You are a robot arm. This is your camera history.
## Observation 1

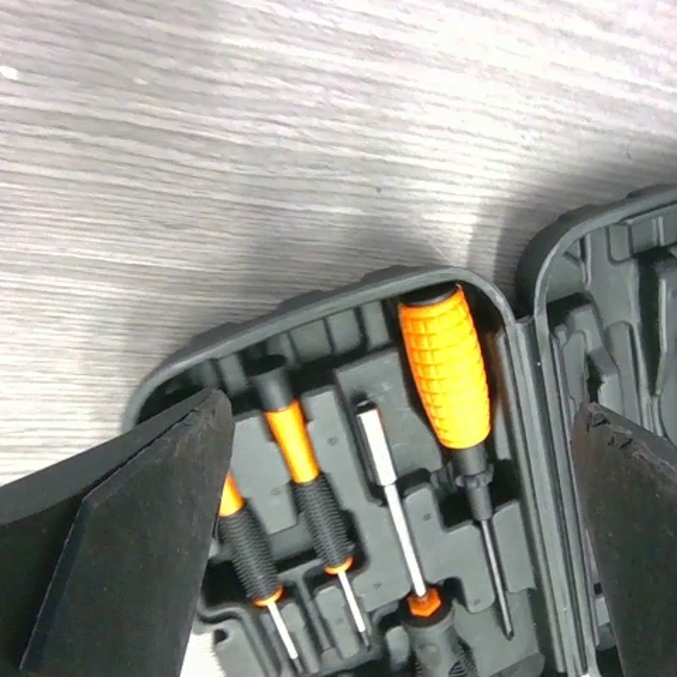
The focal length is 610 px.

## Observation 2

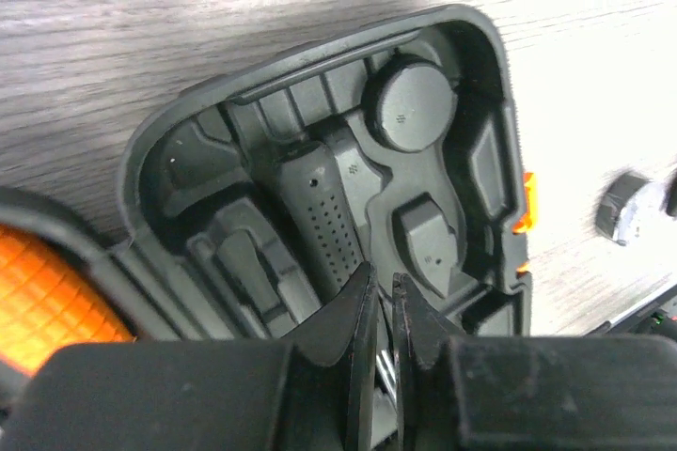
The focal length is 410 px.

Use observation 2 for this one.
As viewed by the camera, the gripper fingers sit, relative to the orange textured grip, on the right.
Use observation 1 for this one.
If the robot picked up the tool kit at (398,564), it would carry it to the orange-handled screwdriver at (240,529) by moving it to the left in the frame.
